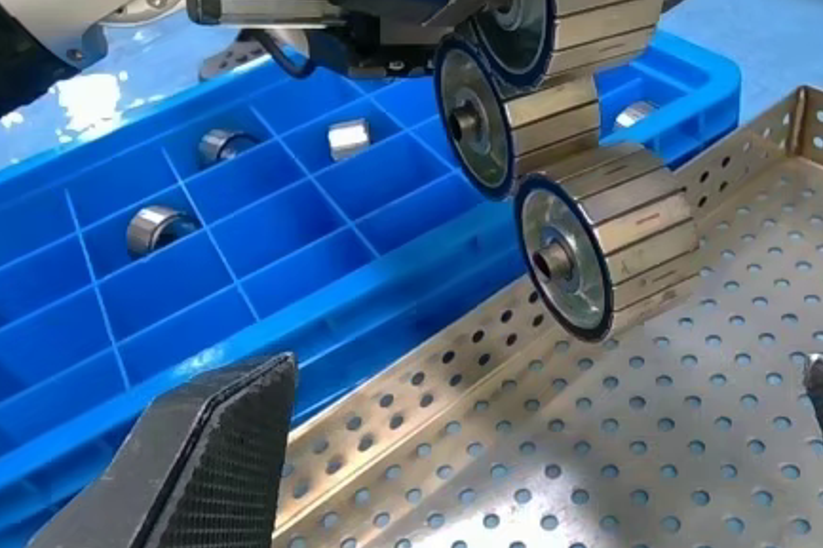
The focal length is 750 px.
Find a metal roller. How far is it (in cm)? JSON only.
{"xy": [605, 215], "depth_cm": 14.0}
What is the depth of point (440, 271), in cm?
28.2
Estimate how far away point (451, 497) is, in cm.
27.2
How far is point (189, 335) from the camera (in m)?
0.328
